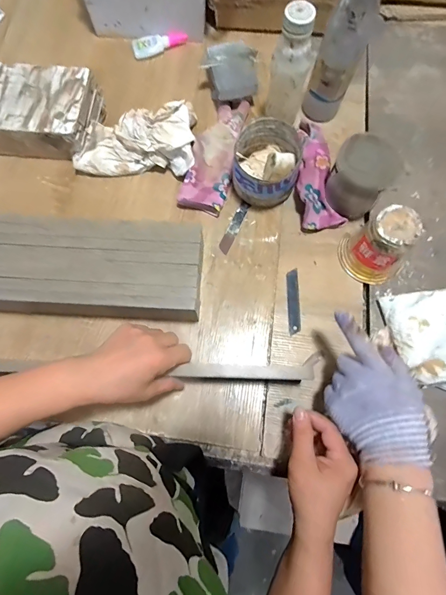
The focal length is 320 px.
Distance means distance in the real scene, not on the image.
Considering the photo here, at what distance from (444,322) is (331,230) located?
0.203 m

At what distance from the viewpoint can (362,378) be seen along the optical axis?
1.106 ft

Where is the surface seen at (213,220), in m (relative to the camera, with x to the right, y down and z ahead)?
(-0.016, -0.124, 0.509)

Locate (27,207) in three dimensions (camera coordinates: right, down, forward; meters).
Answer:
(-0.329, -0.151, 0.532)

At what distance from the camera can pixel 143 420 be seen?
42.3cm

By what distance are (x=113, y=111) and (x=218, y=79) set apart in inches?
7.65

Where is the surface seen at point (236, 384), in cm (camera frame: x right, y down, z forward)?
(1.8, 12.0, 43.7)

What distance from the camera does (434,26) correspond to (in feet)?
2.009

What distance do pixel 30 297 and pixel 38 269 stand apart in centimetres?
3.9

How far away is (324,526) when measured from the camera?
1.022ft

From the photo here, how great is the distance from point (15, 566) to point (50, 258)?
33.9cm

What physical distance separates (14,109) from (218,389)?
1.743 feet

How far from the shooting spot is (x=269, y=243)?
1.635 ft

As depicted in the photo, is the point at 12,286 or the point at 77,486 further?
the point at 12,286

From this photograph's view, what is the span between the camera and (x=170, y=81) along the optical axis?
0.589m

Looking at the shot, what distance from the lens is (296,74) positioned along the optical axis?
46.0 centimetres

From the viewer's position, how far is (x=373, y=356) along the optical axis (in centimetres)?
34.1

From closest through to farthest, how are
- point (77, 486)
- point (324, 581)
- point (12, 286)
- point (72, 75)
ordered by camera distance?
1. point (77, 486)
2. point (324, 581)
3. point (12, 286)
4. point (72, 75)

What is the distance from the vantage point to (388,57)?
1.958 ft

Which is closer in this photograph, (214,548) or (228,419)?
(214,548)

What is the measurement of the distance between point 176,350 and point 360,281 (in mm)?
295

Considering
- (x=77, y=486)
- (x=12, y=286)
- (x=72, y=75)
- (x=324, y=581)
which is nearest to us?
(x=77, y=486)

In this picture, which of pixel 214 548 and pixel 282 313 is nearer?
pixel 214 548
